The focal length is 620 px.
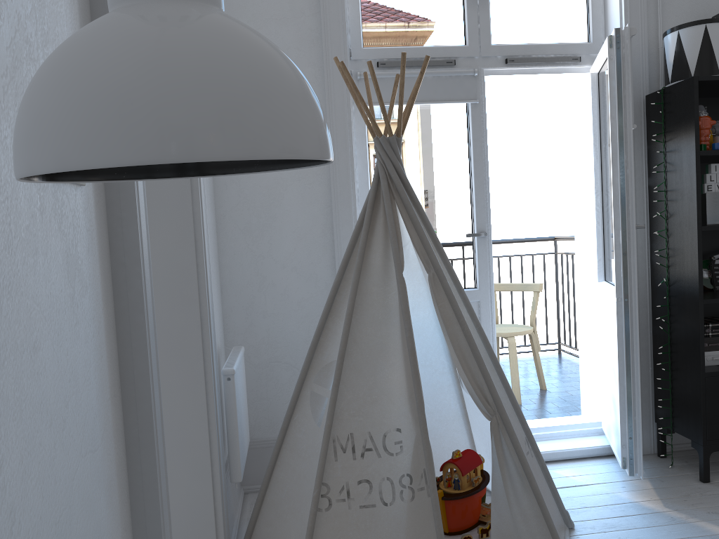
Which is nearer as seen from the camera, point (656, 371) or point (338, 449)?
point (338, 449)

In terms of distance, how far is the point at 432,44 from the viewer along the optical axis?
2.91 meters

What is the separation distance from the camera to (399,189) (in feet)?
6.77

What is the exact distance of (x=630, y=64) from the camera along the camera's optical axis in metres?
2.41

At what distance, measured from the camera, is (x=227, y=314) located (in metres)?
2.73

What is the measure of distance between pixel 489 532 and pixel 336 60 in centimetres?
176

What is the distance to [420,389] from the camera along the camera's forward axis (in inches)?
72.0

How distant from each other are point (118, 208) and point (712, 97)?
281 centimetres

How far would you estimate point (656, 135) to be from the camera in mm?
2708

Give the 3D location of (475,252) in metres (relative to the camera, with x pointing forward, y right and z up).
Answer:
(2.98, 0.56, 0.11)

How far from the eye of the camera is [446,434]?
8.39 feet

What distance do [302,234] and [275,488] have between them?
111cm

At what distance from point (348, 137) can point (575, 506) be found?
5.84 ft

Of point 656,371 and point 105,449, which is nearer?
point 105,449

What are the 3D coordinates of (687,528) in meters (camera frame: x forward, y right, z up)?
(2.23, 1.17, -0.91)

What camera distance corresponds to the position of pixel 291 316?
109 inches

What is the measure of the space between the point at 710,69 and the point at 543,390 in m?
2.25

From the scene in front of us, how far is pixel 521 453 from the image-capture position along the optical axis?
1901 millimetres

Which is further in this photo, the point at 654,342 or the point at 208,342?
the point at 654,342

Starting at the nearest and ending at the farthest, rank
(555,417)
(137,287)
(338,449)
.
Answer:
(137,287) < (338,449) < (555,417)

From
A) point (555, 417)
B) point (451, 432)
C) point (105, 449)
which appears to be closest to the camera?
point (105, 449)

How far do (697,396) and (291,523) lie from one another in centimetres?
177

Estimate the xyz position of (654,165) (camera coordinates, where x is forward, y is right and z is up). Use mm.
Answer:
(2808, 1328, 490)
